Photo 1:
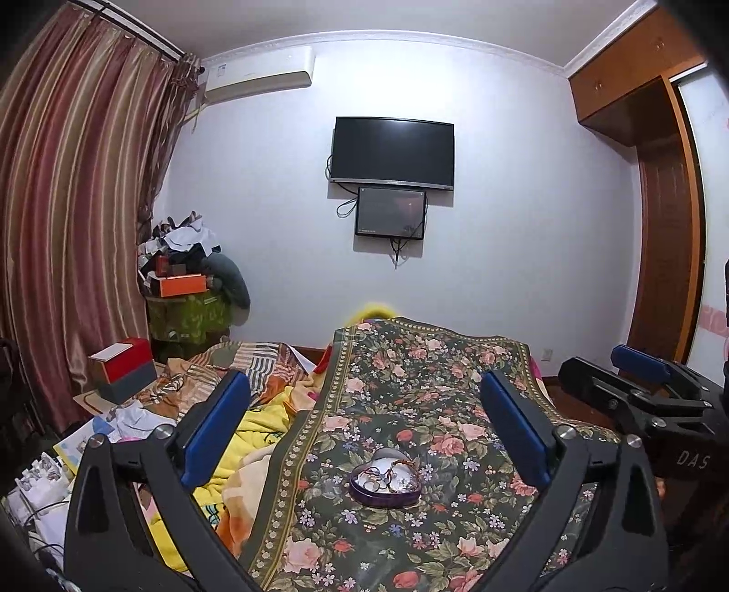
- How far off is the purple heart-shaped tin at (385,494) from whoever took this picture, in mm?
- Maybe 299 millimetres.
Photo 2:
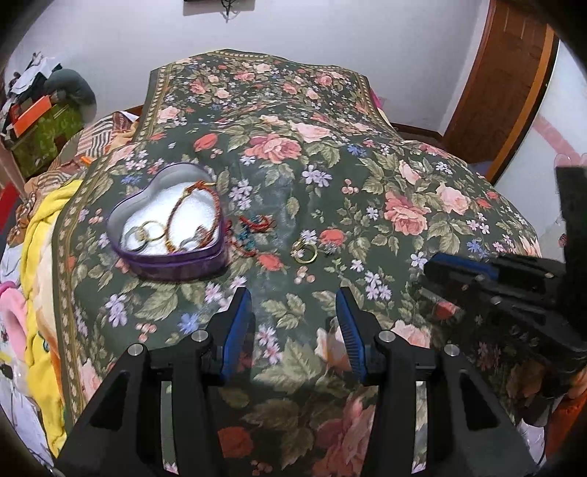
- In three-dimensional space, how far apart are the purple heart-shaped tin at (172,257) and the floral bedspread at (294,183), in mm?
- Estimated: 127 millimetres.
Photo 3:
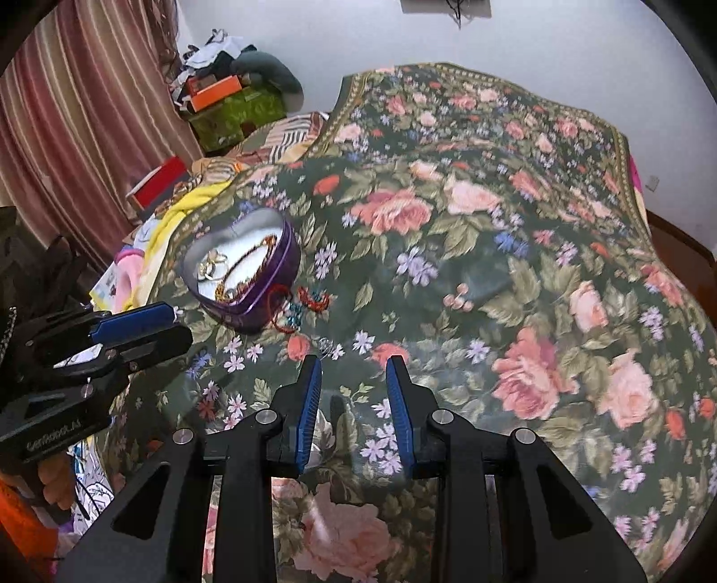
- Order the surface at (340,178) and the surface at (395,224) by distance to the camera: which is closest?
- The surface at (395,224), I think.
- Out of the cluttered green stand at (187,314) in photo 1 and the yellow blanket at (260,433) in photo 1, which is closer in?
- The yellow blanket is nearer.
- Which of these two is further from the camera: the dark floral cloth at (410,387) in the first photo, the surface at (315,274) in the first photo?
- It's the surface at (315,274) in the first photo.
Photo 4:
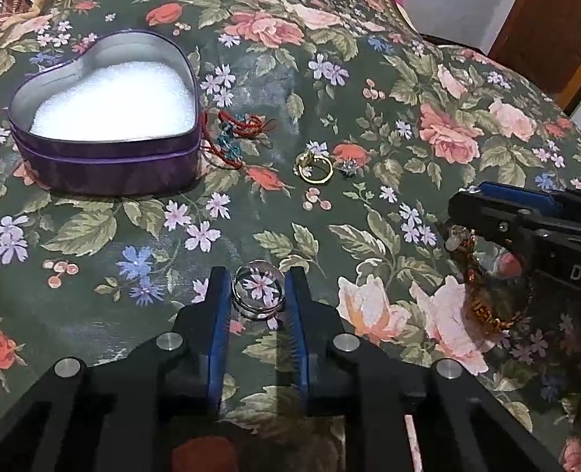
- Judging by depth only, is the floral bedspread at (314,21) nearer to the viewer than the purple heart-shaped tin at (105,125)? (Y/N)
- N
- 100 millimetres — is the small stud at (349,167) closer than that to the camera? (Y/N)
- N
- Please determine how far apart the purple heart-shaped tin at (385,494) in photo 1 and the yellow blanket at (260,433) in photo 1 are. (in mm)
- Straight line: 321 millimetres.
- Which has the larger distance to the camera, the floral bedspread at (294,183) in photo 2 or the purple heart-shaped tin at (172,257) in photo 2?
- That would be the floral bedspread.
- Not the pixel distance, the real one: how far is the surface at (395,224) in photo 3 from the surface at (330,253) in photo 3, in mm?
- Roughly 55 millimetres in a straight line.
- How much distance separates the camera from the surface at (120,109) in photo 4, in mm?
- Roughly 139 millimetres from the viewpoint.
